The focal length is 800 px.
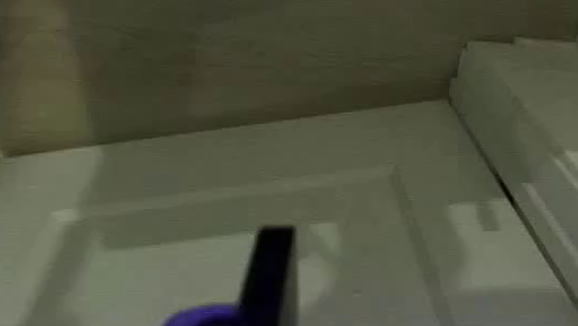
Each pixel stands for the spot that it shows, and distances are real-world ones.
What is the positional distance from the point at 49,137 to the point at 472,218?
65.4cm

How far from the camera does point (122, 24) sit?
117.9 cm

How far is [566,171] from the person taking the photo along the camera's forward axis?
33.18 inches

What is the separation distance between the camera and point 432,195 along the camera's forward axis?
1.016 m

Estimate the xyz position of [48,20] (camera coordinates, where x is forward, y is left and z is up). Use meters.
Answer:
(1.172, 0.338, 0.202)

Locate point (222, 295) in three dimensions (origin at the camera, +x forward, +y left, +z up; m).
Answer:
(0.840, 0.068, -0.138)

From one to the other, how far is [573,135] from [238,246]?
1.344 ft

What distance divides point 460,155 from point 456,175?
0.064m

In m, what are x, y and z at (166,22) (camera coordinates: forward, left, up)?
(1.180, 0.175, 0.203)

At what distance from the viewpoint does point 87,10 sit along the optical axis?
1168 mm

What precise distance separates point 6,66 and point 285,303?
45.42 inches

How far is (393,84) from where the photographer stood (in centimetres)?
124.4

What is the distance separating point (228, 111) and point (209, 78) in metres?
0.059

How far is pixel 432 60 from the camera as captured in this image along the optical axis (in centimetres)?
123.4

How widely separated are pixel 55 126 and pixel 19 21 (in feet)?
0.530

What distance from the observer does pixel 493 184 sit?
1033 millimetres

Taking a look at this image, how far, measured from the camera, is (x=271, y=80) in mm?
1225

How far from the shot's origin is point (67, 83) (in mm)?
1212
